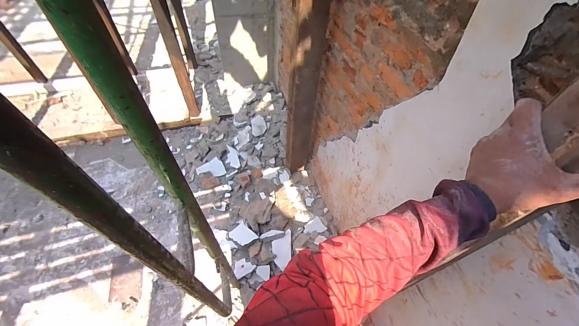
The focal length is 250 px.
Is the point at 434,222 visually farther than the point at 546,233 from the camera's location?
No

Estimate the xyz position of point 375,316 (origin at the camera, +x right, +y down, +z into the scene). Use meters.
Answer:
(0.386, 0.683, 1.138)

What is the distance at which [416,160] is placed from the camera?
0.68 meters

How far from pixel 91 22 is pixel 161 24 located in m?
1.29

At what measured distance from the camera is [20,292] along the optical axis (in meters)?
1.19

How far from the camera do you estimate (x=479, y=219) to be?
282mm

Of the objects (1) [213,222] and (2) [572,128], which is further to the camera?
(1) [213,222]

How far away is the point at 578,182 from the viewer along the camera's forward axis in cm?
25.6

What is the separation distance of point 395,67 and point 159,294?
1.37 m

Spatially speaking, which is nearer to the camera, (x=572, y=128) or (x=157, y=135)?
(x=572, y=128)

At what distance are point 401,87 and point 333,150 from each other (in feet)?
1.71

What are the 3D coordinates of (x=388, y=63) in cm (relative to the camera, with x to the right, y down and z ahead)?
(28.9, -28.9, 73.8)

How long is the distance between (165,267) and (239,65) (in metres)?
1.83

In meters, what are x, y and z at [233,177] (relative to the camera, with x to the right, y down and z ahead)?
(-0.352, 0.091, 1.613)

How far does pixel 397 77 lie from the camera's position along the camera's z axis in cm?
71.7

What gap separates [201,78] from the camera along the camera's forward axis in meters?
2.13

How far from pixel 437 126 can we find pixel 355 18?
1.581 ft

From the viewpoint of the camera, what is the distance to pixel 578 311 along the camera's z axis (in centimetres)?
40.3

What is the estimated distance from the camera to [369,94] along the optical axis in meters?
0.86

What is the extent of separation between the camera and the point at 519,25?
39.1 cm

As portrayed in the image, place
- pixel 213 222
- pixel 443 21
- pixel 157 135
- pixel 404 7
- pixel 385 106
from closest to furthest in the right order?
pixel 157 135 < pixel 443 21 < pixel 404 7 < pixel 385 106 < pixel 213 222

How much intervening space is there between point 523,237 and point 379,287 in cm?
36.8

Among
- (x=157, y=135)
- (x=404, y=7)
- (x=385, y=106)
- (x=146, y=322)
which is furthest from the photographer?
(x=146, y=322)
